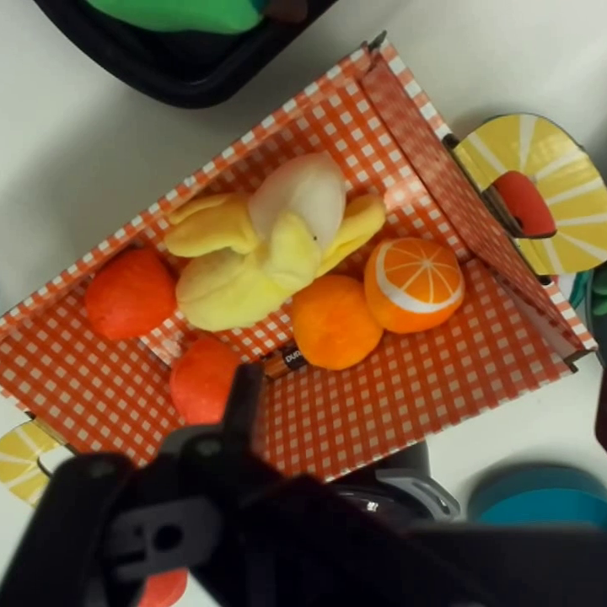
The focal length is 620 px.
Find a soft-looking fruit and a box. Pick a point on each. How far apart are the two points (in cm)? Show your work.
Soft-looking fruit: pixel (412, 266), depth ≈ 33.6 cm
Box: pixel (341, 418), depth ≈ 36.4 cm
Difference across the image ≈ 9.5 cm
Depth difference = 36.4 − 33.6 = 2.8 cm
Total distance = √(difference across the image² + depth difference²) = √(9.5² + 2.8²) = 9.9 cm
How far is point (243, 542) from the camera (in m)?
0.097
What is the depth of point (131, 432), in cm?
38.3
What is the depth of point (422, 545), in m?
0.088
